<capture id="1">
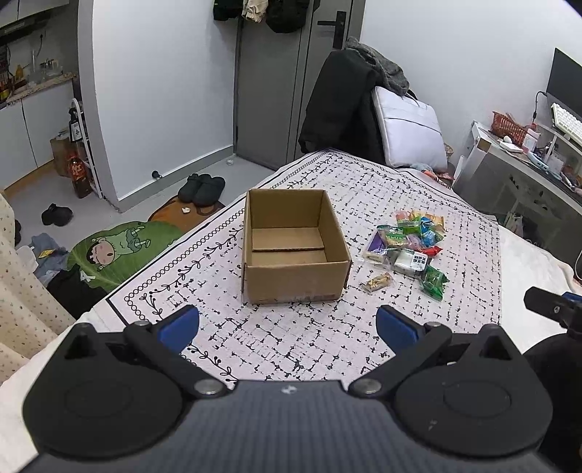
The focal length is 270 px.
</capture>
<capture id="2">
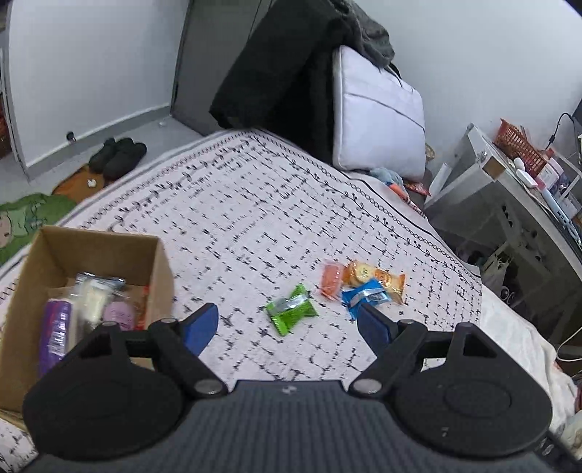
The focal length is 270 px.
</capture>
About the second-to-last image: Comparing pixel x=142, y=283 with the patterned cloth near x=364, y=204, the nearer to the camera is pixel x=142, y=283.
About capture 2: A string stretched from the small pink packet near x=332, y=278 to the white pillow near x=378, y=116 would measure 15.5in.
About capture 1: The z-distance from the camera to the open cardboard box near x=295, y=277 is 14.9in.
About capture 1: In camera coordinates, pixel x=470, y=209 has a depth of 26.8in.
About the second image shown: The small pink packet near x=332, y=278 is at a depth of 14.3in.
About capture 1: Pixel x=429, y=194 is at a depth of 28.6in.
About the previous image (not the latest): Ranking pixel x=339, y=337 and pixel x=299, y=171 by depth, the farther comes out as pixel x=299, y=171.
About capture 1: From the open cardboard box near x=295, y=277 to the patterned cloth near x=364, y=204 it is 14.1in.
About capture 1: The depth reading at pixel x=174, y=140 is 53.2in.
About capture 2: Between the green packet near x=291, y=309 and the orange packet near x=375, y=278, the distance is 5.4in.
